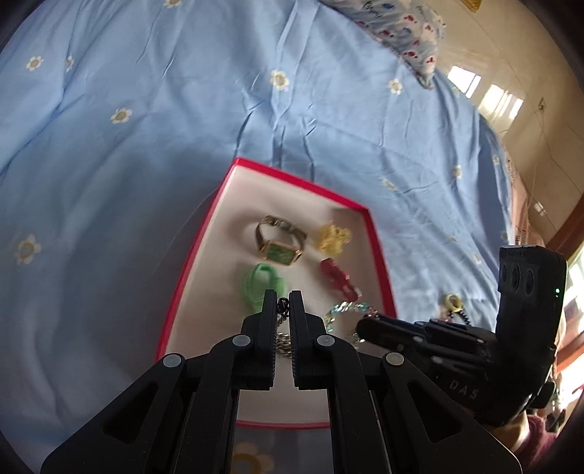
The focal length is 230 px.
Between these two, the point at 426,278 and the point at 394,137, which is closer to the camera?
the point at 426,278

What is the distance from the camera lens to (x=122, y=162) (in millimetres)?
252

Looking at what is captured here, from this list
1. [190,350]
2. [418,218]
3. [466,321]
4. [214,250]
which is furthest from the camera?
[418,218]

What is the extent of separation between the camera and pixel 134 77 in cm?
29.7

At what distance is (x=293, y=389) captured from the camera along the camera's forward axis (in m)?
0.152

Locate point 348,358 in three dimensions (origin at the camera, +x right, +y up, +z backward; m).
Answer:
(0.022, -0.040, -0.065)

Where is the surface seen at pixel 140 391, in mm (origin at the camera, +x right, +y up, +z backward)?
(-44, -47, -47)

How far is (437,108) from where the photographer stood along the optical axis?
0.460m

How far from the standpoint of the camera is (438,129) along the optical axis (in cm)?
48.4

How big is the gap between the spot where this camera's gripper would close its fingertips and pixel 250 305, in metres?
0.064

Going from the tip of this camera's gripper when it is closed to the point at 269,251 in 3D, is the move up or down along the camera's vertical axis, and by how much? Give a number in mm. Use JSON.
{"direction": "up", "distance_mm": 23}

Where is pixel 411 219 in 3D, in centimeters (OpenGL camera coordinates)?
(25.8, 4.1, -39.5)

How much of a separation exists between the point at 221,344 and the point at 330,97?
515 millimetres

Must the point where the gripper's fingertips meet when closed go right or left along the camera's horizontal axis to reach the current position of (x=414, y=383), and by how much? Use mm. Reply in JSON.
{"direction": "right", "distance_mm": 42}

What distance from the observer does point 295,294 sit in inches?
4.43

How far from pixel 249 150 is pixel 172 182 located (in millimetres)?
165

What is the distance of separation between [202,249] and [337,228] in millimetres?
153

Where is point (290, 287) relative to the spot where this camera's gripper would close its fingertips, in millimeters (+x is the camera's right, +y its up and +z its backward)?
(9, -12, -86)

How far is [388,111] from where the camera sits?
0.458 meters

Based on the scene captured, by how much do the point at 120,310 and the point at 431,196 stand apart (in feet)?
2.190

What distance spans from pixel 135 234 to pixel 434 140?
2.360ft

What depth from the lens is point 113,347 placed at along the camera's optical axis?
126 mm

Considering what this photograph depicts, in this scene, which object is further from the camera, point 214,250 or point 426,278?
point 426,278

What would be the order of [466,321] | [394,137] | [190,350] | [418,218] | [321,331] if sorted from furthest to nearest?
[394,137]
[418,218]
[466,321]
[190,350]
[321,331]

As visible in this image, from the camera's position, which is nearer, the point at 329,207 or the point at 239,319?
the point at 239,319

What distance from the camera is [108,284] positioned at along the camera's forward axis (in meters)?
0.156
